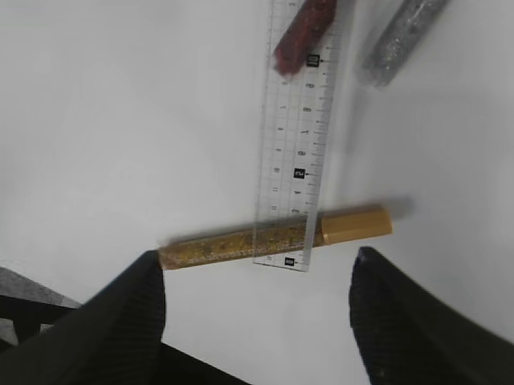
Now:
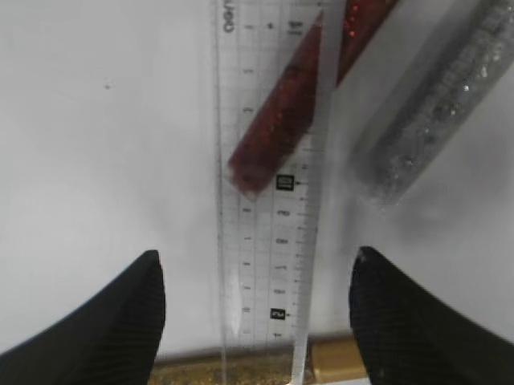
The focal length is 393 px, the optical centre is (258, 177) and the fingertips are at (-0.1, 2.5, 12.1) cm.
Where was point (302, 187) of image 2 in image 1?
[325, 64]
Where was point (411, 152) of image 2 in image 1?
[400, 39]
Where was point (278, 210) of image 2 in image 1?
[306, 83]
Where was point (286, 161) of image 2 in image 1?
[314, 46]
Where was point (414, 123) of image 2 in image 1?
[402, 16]
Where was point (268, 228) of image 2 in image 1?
[298, 99]
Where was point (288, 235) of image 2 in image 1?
[312, 104]
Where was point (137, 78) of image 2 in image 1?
out of view
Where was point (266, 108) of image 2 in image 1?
[304, 4]
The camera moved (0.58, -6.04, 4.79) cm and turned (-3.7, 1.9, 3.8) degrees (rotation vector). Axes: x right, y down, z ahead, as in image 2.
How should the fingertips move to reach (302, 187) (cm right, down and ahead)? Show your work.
Match in image 1: (325, 64)
Lens distortion: small
Without the rotation = (325, 64) rotated by (3.7, -1.9, -3.8) degrees = (304, 33)
Disparity in y = 33 - 187 = -154 px
Pixels from centre = 33 - 177 = -144 px
Depth = (focal length * move down - pixels from centre * move ahead) / disparity = (393 * (-6.04) - (-144) * 4.79) / (-154) = (-2373.72 - (-689.76)) / (-154) = -1683.96 / (-154) = 10.9 cm
Right of the camera = (x - centre x) * depth / focal length = (302 - 258) * 10.9 / 393 = 1.2 cm
Down from the camera = (y - centre y) * depth / focal length = (187 - 177) * 10.9 / 393 = 0.3 cm
Offset = (right, down, depth) - fingertips = (1.2, 0.3, 10.9) - (-0.1, 2.5, 12.1) = (1.3, -2.2, -1.2) cm
Would closing now pinch that exact spot? no
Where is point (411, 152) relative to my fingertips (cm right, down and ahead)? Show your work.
Match in image 1: (400, 39)
Lens distortion: small
Without the rotation = (400, 39) rotated by (3.7, -1.9, -3.8) degrees = (379, 3)
Disparity in y = 3 - 152 = -149 px
Pixels from centre = 3 - 177 = -174 px
Depth = (focal length * move down - pixels from centre * move ahead) / disparity = (393 * (-6.04) - (-174) * 4.79) / (-149) = (-2373.72 - (-833.46)) / (-149) = -1540.26 / (-149) = 10.3 cm
Right of the camera = (x - centre x) * depth / focal length = (411 - 258) * 10.3 / 393 = 4.0 cm
Down from the camera = (y - centre y) * depth / focal length = (152 - 177) * 10.3 / 393 = -0.7 cm
Offset = (right, down, depth) - fingertips = (4.0, -0.7, 10.3) - (-0.1, 2.5, 12.1) = (4.1, -3.2, -1.8) cm
Would closing now pinch that exact spot? no
